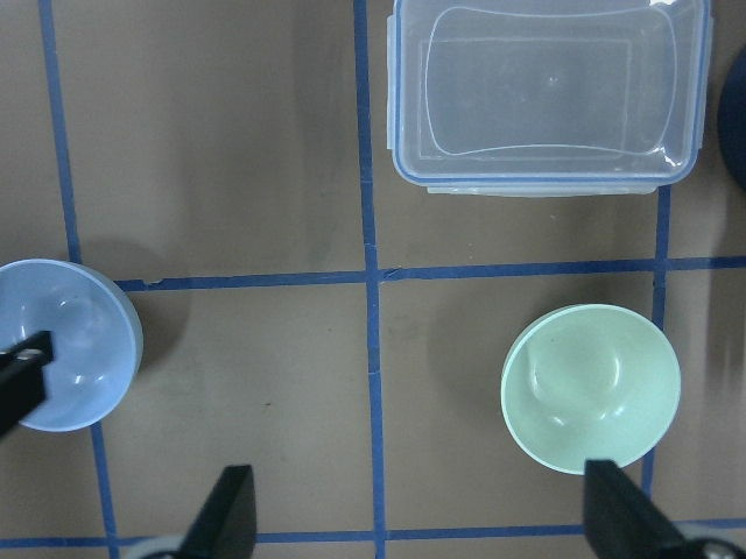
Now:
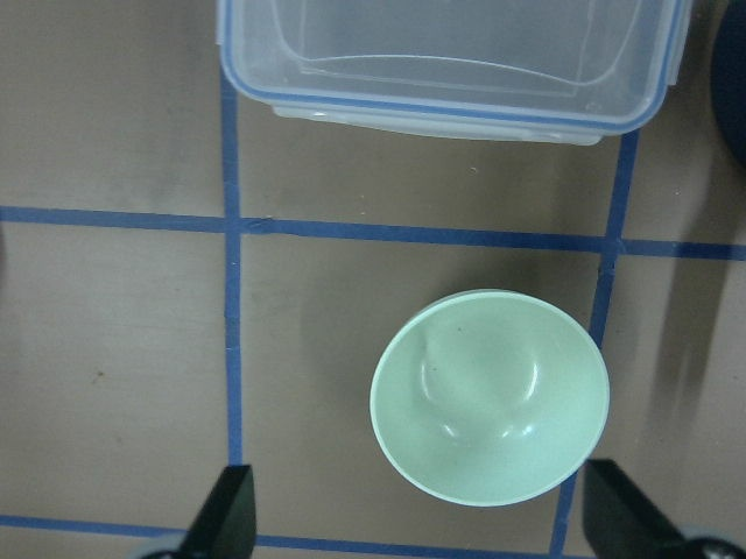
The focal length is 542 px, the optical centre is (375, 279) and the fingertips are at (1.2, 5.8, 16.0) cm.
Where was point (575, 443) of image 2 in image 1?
[656, 419]
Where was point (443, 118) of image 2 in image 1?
[546, 184]
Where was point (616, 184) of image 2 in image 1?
[658, 219]
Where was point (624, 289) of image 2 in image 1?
[674, 297]
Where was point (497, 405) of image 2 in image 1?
[589, 397]
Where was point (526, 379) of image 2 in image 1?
[611, 372]
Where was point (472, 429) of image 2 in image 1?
[574, 416]
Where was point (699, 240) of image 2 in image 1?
[726, 254]
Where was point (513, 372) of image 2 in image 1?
[600, 368]
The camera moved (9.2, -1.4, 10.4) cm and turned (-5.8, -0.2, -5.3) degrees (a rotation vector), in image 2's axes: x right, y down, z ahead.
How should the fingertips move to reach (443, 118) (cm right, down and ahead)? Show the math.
In image 1: (546, 184)
Lens distortion: small
Without the rotation = (546, 184) rotated by (5.8, 0.2, 5.3) degrees = (563, 143)
Disparity in x = 563 − 443 = 120 px
Pixels from centre = 563 − 375 = 188 px
Depth = (focal length × move right − pixels from centre × move ahead) ÷ disparity = (542 × 9.2 − 188 × 10.4) ÷ 120 = (4986.4 − 1955.2) ÷ 120 = 3031.2 ÷ 120 = 25.3 cm
Right of the camera = (x − centre x) × depth ÷ focal length = (443 − 375) × 25.3 ÷ 542 = 3.2 cm
Down from the camera = (y − centre y) × depth ÷ focal length = (118 − 279) × 25.3 ÷ 542 = -7.5 cm
From the fingertips = (right, down, depth) − fingertips = (3.2, -7.5, 25.3) − (1.2, 5.8, 16.0) = (2.0, -13.3, 9.3) cm
Between the fingers? no
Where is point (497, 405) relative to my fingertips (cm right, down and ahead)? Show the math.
In image 1: (589, 397)
Lens distortion: small
Without the rotation = (589, 397) rotated by (5.8, 0.2, 5.3) degrees = (578, 360)
Disparity in x = 578 − 497 = 81 px
Pixels from centre = 578 − 375 = 203 px
Depth = (focal length × move right − pixels from centre × move ahead) ÷ disparity = (542 × 9.2 − 203 × 10.4) ÷ 81 = (4986.4 − 2111.2) ÷ 81 = 2875.2 ÷ 81 = 35.5 cm
Right of the camera = (x − centre x) × depth ÷ focal length = (497 − 375) × 35.5 ÷ 542 = 8.0 cm
Down from the camera = (y − centre y) × depth ÷ focal length = (405 − 279) × 35.5 ÷ 542 = 8.3 cm
From the fingertips = (right, down, depth) − fingertips = (8.0, 8.3, 35.5) − (1.2, 5.8, 16.0) = (6.8, 2.5, 19.5) cm
Between the fingers? no
